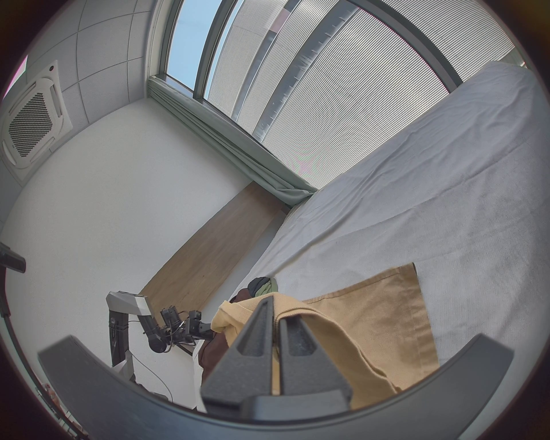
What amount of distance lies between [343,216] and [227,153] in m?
1.173

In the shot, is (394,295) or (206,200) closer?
(394,295)

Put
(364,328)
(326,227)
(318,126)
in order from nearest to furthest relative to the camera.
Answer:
1. (364,328)
2. (326,227)
3. (318,126)

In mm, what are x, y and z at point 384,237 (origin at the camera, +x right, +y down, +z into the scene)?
(253, 39, 295)

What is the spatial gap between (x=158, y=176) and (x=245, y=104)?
0.960 meters

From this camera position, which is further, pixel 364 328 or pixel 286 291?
pixel 286 291

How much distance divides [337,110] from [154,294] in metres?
1.695

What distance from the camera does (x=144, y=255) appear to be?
2.669 feet

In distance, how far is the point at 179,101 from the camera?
108.1cm

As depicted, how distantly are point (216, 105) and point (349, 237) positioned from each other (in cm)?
165.3

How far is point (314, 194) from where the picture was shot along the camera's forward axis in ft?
3.924

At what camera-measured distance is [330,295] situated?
11.58 inches

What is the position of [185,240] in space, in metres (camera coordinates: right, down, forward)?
(-0.652, 0.146, 0.985)

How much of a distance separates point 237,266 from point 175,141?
1334 mm

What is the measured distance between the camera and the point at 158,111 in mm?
1217

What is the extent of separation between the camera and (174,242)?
3.094ft

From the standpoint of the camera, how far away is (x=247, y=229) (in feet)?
3.947

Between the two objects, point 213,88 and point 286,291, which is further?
point 213,88

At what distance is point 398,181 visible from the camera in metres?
0.376

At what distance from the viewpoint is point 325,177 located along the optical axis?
1.170 metres

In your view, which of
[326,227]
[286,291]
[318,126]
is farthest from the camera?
[318,126]

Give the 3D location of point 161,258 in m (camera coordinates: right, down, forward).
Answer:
(-0.782, 0.262, 0.865)

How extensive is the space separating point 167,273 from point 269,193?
3.586ft
